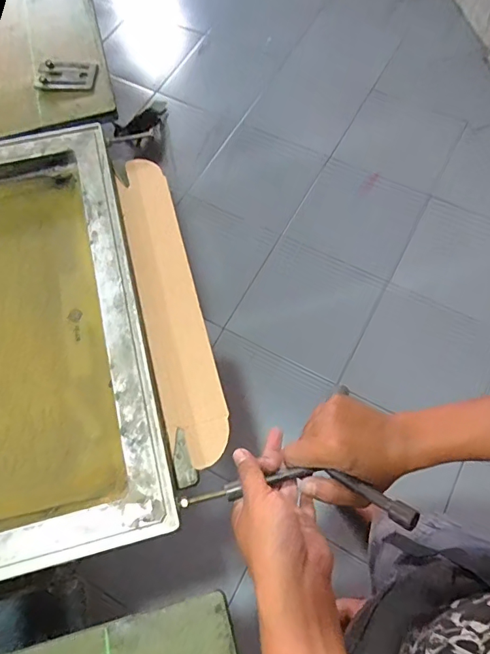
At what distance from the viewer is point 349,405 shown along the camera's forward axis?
40.4 centimetres

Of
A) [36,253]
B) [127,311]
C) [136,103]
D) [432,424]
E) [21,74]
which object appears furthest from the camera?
[136,103]

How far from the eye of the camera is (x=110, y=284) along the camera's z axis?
45.8cm

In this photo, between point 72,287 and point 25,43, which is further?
point 25,43

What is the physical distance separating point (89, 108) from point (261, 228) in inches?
44.59

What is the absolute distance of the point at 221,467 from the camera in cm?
127.8

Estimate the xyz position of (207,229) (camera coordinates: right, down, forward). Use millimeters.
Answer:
(-135, -348, 1618)

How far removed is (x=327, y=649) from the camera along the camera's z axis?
0.944ft

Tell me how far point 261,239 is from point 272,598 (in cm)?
141.7

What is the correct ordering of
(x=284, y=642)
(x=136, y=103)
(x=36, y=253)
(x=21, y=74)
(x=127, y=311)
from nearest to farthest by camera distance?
(x=284, y=642) → (x=127, y=311) → (x=36, y=253) → (x=21, y=74) → (x=136, y=103)

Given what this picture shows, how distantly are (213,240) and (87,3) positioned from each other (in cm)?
95.7

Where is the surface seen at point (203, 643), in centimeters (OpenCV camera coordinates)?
(-3.3, 25.3, 36.1)

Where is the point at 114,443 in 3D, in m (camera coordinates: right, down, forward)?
(-0.123, 0.109, 0.422)

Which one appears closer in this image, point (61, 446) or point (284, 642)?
point (284, 642)

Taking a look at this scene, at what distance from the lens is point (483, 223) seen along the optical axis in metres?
1.626

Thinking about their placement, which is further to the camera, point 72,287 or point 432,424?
point 72,287

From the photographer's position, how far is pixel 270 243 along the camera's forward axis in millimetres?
1613

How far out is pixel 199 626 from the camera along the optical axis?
0.365 meters

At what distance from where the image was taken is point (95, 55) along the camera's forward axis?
0.633 meters

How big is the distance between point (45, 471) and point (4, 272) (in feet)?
0.730

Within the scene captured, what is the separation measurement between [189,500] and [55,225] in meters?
0.333

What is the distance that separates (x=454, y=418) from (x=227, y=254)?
130.3 cm

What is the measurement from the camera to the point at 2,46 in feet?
2.126
